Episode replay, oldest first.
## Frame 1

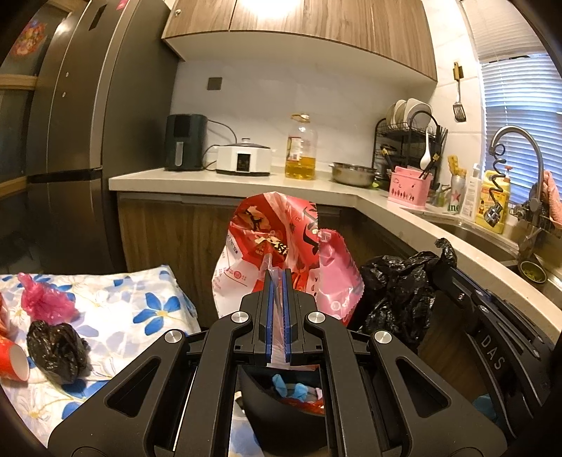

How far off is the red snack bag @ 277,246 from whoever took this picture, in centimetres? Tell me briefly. Maybe 15.6 cm.
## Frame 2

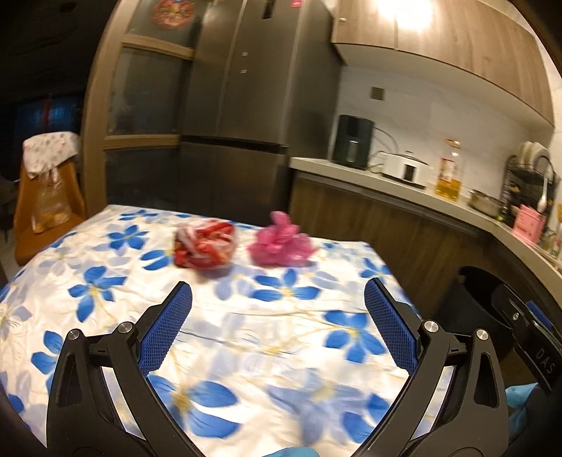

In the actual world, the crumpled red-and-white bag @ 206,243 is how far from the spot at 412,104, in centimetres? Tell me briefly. About 147.6 cm.
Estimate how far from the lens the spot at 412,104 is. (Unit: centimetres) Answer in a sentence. It's 103.7 cm away.
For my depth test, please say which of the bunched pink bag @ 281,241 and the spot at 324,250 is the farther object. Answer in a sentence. It would be the spot at 324,250.
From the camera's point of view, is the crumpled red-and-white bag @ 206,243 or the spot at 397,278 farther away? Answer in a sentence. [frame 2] The spot at 397,278 is the more distant one.
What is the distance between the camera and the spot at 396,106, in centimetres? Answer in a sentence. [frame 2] I'd say 109.7 cm.
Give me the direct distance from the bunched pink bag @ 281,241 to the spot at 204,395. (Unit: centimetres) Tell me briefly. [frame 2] About 25.5 cm, straight-line.
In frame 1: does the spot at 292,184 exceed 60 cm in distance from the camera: yes
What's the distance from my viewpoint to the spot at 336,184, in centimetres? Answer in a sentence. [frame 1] The spot at 336,184 sits about 103.0 cm away.
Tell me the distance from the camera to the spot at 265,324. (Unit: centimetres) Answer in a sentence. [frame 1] It's about 7.8 cm away.
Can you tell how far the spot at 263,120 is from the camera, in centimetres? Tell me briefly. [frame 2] Roughly 84.7 cm from the viewpoint.
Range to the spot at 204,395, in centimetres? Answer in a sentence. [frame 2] The camera is 14.3 cm from the spot at 204,395.
